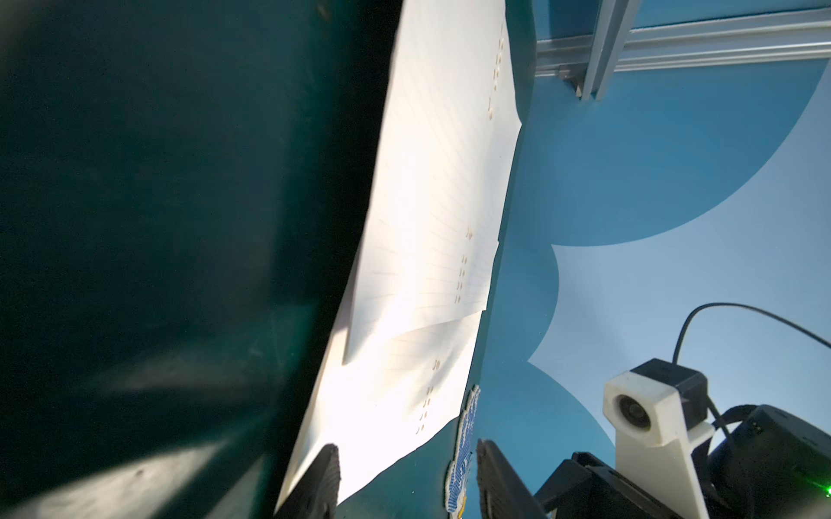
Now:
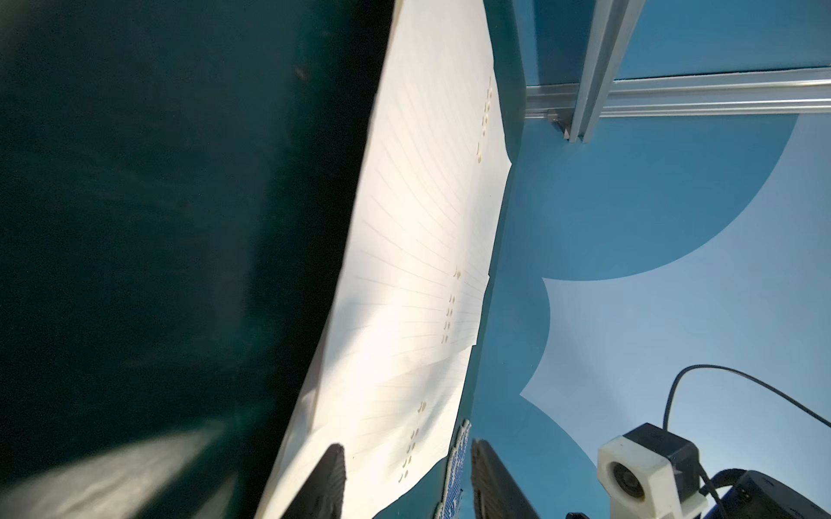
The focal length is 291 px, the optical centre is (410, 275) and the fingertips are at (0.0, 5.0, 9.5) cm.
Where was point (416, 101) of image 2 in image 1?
[431, 46]
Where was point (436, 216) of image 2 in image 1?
[450, 175]
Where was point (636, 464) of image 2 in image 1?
[643, 394]
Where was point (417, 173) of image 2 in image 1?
[434, 122]
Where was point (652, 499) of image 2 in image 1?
[659, 426]
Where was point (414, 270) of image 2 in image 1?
[430, 227]
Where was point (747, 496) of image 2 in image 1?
[758, 428]
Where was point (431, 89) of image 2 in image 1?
[446, 32]
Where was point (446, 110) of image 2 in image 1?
[460, 58]
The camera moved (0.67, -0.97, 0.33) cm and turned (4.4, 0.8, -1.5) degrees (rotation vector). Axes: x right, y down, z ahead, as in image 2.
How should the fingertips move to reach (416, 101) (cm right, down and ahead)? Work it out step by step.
In image 1: (431, 46)
Lens distortion: small, but non-square pixels can throw off triangulation
Estimated depth ≈ 10.9 cm
Right of the camera ≈ 0.2 cm
Down from the camera ≈ -6.1 cm
From the fingertips = (right, down, depth) - fingertips = (0.2, -6.1, 10.9) - (0.0, 5.0, 9.5) = (0.2, -11.1, 1.4) cm
Would closing now pinch that exact spot? no
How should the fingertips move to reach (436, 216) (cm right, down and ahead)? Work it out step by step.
In image 1: (450, 175)
Lens distortion: small, but non-square pixels can throw off triangulation
Estimated depth ≈ 15.7 cm
Right of the camera ≈ 1.4 cm
Down from the camera ≈ -3.0 cm
From the fingertips = (right, down, depth) - fingertips = (1.4, -3.0, 15.7) - (0.0, 5.0, 9.5) = (1.4, -8.0, 6.2) cm
Would closing now pinch that exact spot? no
